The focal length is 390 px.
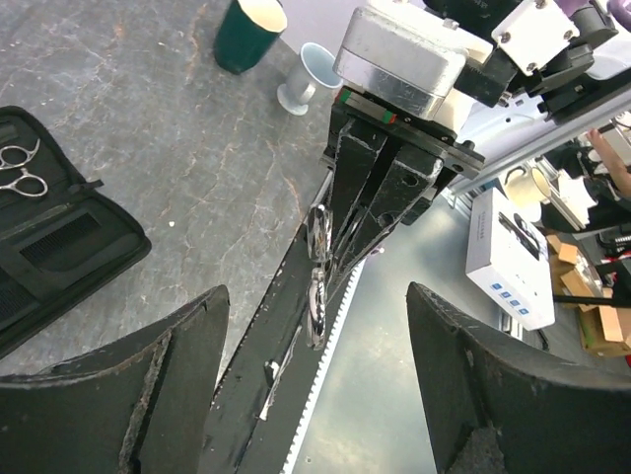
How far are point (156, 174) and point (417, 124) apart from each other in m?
0.399

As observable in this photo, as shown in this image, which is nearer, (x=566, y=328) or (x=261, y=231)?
(x=261, y=231)

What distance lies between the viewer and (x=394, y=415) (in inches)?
22.67

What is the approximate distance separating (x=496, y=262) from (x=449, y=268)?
0.091 meters

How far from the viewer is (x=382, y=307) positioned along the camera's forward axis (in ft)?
2.106

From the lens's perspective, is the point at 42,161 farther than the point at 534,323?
No

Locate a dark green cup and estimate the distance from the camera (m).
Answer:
[245,29], 0.549 m

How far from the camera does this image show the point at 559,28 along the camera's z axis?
167 mm

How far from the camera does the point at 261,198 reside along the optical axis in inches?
22.69

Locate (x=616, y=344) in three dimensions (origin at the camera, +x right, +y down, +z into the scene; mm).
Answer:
(2094, 747, 2708)

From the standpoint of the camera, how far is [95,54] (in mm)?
496

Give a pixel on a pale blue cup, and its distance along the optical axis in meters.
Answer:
(307, 77), 0.603 meters

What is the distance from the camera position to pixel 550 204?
131.7 cm

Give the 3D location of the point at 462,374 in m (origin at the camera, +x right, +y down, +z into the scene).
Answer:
(0.033, 0.031, 0.088)

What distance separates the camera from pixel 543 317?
79.7 centimetres

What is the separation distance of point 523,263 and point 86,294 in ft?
2.673

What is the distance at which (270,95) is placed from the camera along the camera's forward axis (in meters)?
0.668

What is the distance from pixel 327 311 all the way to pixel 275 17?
44.0cm

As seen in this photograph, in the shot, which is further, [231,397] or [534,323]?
[534,323]
